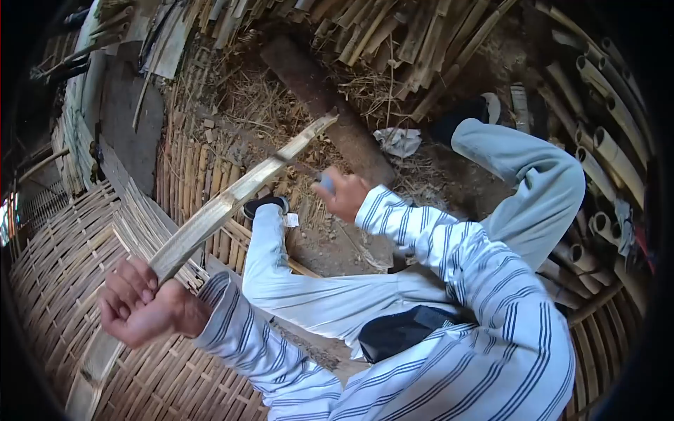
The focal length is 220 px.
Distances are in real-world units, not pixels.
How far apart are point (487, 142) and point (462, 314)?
351 millimetres

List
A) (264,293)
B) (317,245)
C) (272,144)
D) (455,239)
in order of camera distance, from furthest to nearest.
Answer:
(317,245) → (272,144) → (264,293) → (455,239)

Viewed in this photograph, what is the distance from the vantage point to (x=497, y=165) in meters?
0.336

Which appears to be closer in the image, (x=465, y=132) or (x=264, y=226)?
(x=465, y=132)

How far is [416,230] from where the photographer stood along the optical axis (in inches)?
13.98

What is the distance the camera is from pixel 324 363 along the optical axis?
141.0cm

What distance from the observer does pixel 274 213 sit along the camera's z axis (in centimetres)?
81.2

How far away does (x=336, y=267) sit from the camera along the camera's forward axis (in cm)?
99.6

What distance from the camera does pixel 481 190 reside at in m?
0.626

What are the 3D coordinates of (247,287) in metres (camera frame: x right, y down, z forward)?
(-0.226, 0.213, 0.542)

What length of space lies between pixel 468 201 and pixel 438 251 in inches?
18.69

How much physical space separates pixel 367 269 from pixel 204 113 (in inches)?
41.63

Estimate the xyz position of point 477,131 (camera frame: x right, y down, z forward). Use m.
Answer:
(0.343, -0.184, 0.393)

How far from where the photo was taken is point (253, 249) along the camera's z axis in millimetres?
661

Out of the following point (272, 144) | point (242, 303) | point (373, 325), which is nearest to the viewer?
point (242, 303)

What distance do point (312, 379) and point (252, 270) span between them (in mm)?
378

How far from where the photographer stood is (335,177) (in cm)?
38.7

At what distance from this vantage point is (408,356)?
228mm

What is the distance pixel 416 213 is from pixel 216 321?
0.369m

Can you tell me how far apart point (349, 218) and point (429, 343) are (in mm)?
258

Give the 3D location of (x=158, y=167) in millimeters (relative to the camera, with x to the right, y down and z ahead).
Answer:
(-1110, -279, 1065)

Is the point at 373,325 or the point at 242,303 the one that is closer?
the point at 242,303

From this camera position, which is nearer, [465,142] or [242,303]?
[242,303]
